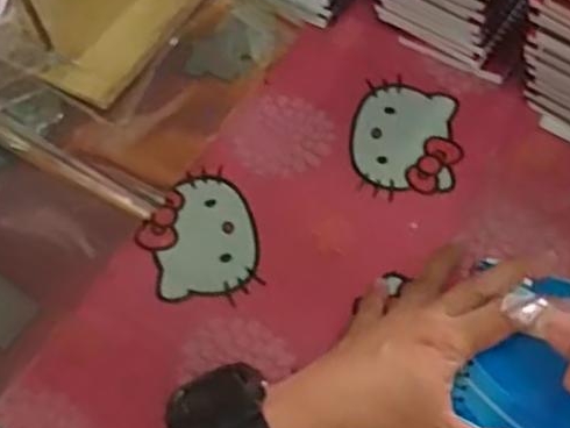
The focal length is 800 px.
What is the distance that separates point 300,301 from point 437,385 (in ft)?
0.455

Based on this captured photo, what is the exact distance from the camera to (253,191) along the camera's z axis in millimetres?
523

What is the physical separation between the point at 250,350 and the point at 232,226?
8.2 centimetres

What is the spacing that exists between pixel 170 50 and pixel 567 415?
0.367 metres

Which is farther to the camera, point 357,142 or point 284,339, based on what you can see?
point 357,142

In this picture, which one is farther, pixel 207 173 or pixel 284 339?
pixel 207 173

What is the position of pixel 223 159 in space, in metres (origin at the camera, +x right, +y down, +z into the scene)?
(-0.040, -0.036, 0.536)

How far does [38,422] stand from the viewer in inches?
18.74

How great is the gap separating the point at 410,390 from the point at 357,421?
0.029 metres

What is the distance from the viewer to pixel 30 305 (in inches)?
20.39

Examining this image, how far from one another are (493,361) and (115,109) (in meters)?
0.319

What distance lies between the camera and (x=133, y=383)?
0.479 m

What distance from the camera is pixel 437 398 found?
359mm

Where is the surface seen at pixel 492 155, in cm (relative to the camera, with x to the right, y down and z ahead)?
(13.5, -3.8, 50.5)

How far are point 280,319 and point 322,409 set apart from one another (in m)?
0.141

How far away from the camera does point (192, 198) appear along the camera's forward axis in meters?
0.526

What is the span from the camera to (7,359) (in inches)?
19.69

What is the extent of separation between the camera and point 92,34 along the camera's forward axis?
1.871 ft

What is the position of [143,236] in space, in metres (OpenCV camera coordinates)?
(-0.087, 0.013, 0.519)

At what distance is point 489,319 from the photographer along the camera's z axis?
385 mm
